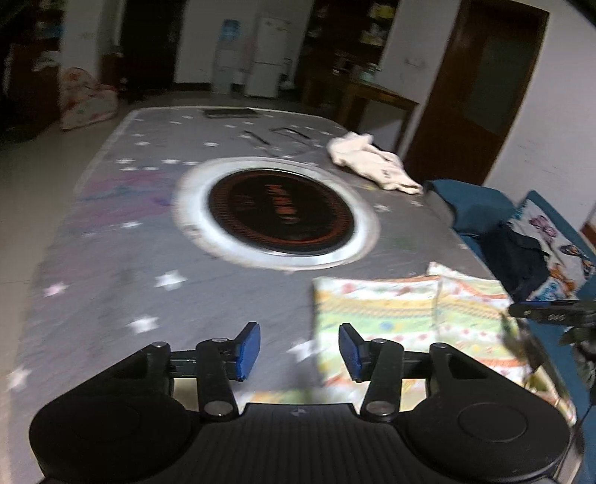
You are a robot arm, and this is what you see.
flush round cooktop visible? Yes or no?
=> yes
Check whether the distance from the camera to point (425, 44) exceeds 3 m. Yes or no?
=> no
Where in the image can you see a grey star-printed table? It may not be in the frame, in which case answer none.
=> (111, 268)
